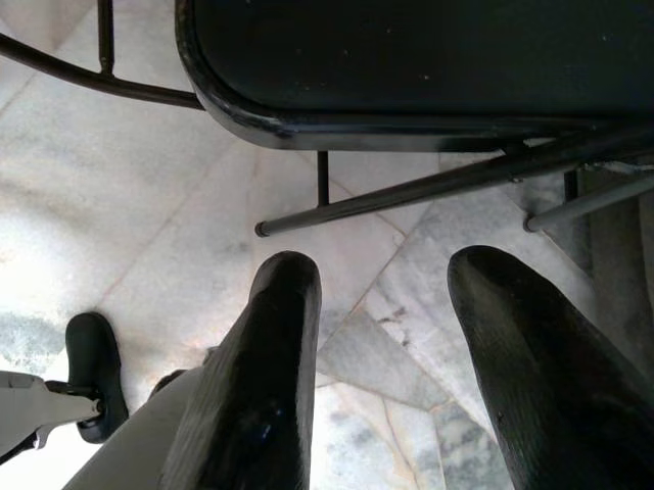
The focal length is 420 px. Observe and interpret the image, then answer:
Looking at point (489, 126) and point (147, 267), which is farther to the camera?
point (147, 267)

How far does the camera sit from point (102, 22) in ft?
1.715

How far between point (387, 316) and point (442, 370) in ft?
0.408

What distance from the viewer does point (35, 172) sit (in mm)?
640

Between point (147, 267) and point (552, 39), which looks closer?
point (552, 39)

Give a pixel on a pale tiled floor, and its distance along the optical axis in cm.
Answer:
[132,205], 65.1 cm

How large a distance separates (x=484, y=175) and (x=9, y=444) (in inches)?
20.46

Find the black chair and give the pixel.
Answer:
(408, 61)

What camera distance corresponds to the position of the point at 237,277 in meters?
0.656

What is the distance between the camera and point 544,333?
0.066 metres

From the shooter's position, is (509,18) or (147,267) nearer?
(509,18)

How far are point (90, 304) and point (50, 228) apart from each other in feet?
0.448

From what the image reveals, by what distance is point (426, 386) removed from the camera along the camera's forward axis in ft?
2.188

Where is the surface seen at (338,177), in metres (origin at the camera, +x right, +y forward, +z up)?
(0.017, 0.675, 0.104)

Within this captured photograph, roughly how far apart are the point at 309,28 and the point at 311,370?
0.745ft

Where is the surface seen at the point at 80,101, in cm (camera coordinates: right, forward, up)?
(-38.7, 63.9, 21.7)

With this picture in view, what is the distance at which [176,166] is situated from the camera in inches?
25.67

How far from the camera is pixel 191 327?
0.647m

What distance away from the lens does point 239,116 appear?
0.252m
